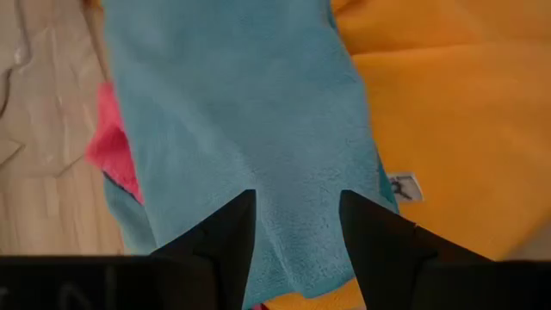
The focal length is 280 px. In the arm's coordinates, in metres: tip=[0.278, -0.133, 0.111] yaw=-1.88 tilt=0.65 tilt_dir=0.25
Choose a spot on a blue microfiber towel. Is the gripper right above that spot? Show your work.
Blue microfiber towel: at (239, 84)
Where the gripper would land: (332, 208)
Gap right in the picture ~ -0.055 m
Gap up in the picture ~ 0.079 m
Picture right, in the arm's axes = (cos(yaw), sin(yaw)) = (cos(-1.88), sin(-1.88)) = (-0.304, -0.953)
Picture up, in the arm's axes = (-sin(yaw), cos(yaw)) = (0.953, -0.304)
Move = gap right * picture right + gap up * picture up = -0.055 * (-0.304, -0.953) + 0.079 * (0.953, -0.304) = (0.092, 0.028) m
Target = tip + move = (0.278, -0.133) + (0.092, 0.028) = (0.370, -0.105) m
Length of the move = sqrt(0.092**2 + 0.028**2) = 0.096 m
Lined up (within 0.02 m)? 0.096 >= 0.02, so no
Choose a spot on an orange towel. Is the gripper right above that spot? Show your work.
Orange towel: at (452, 56)
Where the gripper would land: (332, 208)
Gap right in the picture ~ 0.076 m
Gap up in the picture ~ 0.097 m
Picture right, in the arm's axes = (cos(yaw), sin(yaw)) = (cos(-1.88), sin(-1.88)) = (-0.304, -0.953)
Picture up, in the arm's axes = (-sin(yaw), cos(yaw)) = (0.953, -0.304)
Move = gap right * picture right + gap up * picture up = 0.076 * (-0.304, -0.953) + 0.097 * (0.953, -0.304) = (0.069, -0.102) m
Target = tip + move = (0.278, -0.133) + (0.069, -0.102) = (0.347, -0.235) m
Length of the move = sqrt(0.069**2 + (-0.102)**2) = 0.123 m
Lined up (within 0.02 m)? 0.123 >= 0.02, so no
